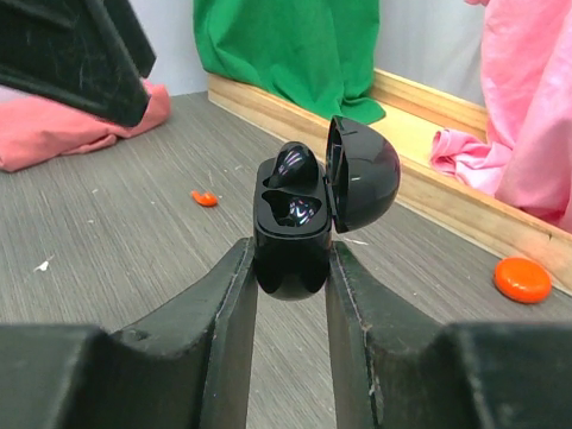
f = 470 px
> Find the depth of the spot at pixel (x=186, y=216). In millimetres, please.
~489 millimetres
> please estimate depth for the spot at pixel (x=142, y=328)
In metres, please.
~0.080 metres
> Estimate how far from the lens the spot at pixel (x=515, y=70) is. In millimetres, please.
~557 millimetres
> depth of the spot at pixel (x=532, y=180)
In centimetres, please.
~43.0 centimetres
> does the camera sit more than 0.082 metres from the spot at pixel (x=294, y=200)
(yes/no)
yes
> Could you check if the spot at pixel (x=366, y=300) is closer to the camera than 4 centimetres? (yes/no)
no
